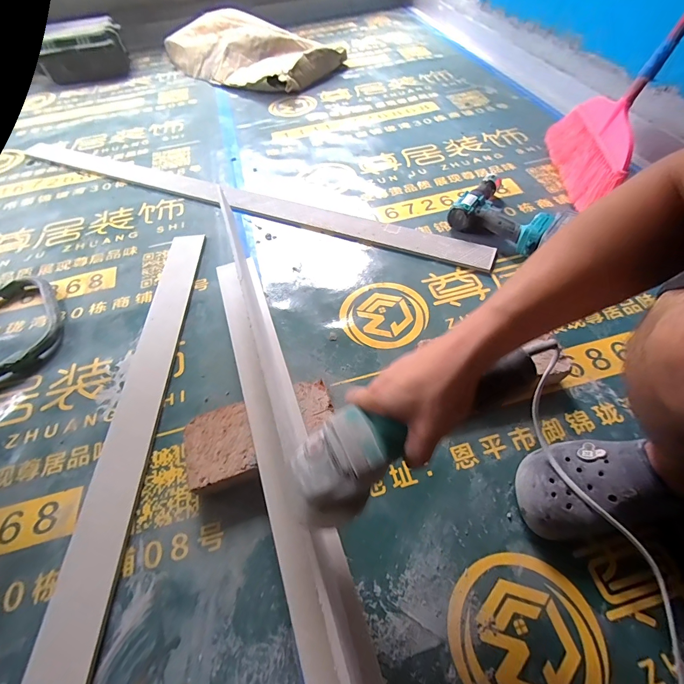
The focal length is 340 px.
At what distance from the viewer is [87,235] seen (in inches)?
34.01

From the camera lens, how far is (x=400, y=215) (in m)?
0.831

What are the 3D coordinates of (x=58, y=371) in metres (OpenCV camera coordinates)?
(-0.523, 0.054, 0.635)

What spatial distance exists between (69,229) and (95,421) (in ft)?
1.963

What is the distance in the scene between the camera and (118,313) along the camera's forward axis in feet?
2.316

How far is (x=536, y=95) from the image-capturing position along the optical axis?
3.670ft

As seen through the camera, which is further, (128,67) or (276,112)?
(128,67)

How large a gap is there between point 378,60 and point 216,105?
0.660 meters

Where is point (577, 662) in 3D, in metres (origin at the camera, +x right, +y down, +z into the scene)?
(0.256, 0.348, 0.374)

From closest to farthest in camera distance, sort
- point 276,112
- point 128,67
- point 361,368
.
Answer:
point 361,368 < point 276,112 < point 128,67

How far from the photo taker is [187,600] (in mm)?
434

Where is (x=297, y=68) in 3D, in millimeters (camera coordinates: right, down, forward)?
(-157, -967, 1215)

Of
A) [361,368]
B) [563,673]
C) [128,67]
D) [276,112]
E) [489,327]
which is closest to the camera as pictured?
[489,327]

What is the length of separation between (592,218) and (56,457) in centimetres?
76.3

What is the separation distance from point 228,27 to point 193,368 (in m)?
1.430

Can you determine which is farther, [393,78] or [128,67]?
[128,67]

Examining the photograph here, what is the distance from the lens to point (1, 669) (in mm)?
400

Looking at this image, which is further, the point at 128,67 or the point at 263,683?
the point at 128,67

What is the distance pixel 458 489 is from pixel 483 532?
5.7 cm

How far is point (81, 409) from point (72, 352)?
13.5 cm

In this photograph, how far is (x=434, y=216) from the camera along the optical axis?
81.5 cm

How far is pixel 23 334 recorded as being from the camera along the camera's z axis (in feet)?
2.298

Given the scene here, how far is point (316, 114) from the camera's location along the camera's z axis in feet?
3.748
